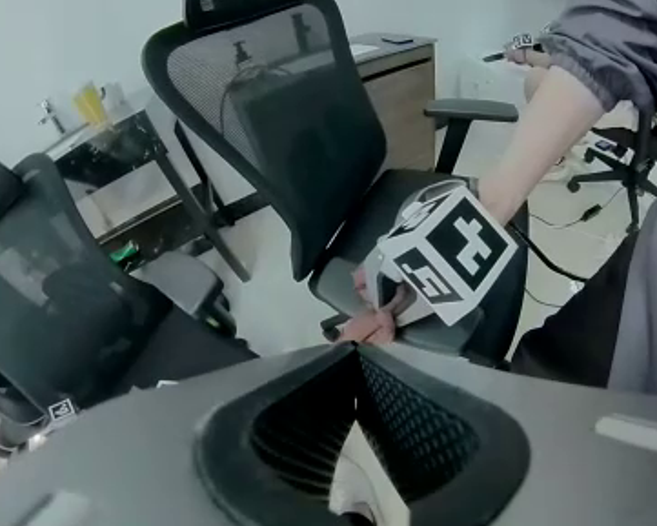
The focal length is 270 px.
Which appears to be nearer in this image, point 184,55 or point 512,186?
point 512,186

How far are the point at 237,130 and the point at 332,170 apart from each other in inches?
9.85

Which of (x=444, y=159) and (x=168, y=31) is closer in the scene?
(x=168, y=31)

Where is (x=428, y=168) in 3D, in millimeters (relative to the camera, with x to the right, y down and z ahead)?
(489, -455, 1233)

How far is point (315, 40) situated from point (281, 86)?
0.170m

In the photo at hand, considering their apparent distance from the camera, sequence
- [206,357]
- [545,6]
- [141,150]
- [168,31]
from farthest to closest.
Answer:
[545,6]
[141,150]
[206,357]
[168,31]

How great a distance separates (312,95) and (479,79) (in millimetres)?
1348

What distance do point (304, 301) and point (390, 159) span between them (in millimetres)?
705

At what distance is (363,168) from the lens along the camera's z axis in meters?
0.700

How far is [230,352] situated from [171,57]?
0.535 metres

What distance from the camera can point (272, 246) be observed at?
4.502ft

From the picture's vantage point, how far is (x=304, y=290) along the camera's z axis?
118.8 cm

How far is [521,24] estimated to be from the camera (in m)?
1.185

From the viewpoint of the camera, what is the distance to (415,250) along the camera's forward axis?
0.187 meters

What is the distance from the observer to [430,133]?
109.2cm

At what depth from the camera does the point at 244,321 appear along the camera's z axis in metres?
1.163

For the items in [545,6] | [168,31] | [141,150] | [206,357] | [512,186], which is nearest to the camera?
[512,186]

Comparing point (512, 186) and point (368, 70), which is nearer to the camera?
point (512, 186)

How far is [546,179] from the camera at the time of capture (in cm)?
115.1

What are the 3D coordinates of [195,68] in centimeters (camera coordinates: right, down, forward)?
(-20.8, -28.2, 33.2)

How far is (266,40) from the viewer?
0.411 meters

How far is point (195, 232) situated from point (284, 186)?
26.85 inches

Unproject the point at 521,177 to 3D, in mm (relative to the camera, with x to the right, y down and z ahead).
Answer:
(166, -69, 196)
